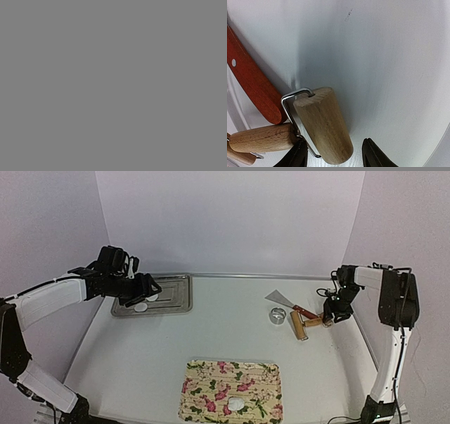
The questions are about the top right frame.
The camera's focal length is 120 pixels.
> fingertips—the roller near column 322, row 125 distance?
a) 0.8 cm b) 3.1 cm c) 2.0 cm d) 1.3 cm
b
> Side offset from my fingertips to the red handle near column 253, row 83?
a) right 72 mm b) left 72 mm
b
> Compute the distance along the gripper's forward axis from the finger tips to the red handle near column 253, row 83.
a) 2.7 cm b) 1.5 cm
b
